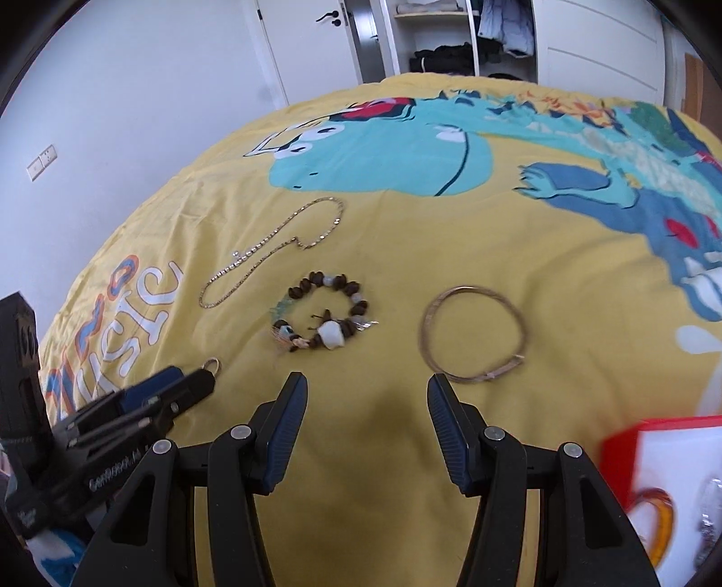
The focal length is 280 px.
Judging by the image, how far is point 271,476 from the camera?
0.065 m

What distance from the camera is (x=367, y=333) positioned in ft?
0.575

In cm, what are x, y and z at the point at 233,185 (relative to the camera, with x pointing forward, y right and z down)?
(36.5, -20.7, -18.9)

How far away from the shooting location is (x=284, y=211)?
27.7cm

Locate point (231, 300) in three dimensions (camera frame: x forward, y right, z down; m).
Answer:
(0.220, -0.117, -0.007)

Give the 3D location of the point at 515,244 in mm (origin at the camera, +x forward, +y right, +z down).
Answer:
(193, 116, -50)

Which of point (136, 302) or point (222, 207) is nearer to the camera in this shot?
point (136, 302)

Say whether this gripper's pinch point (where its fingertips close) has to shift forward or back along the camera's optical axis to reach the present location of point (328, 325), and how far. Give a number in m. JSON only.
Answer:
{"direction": "forward", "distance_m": 0.045}

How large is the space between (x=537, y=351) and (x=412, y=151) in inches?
11.40

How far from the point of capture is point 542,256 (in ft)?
0.593

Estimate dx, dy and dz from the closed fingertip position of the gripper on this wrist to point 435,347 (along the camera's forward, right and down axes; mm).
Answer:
(33, 40, -13)

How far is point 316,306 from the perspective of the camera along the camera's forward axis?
193mm

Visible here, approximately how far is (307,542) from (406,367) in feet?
0.379

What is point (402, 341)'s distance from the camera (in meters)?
0.168

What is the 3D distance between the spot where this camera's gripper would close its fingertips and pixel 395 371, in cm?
3.2

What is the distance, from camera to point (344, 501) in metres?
0.118

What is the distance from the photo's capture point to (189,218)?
33.0 cm

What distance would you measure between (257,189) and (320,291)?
0.233 metres

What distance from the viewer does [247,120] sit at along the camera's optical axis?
156.9 cm

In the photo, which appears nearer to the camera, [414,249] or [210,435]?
[210,435]

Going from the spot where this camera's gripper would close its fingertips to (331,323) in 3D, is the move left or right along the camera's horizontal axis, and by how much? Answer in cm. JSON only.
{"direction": "left", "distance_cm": 2.4}

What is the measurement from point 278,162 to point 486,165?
0.308 m

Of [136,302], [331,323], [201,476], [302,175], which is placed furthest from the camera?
[302,175]

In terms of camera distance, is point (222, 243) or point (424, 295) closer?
point (424, 295)

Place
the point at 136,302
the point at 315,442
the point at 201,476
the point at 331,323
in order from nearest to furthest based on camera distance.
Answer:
the point at 201,476 < the point at 315,442 < the point at 331,323 < the point at 136,302

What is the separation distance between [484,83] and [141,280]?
38.51 inches

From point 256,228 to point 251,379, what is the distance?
6.82 inches
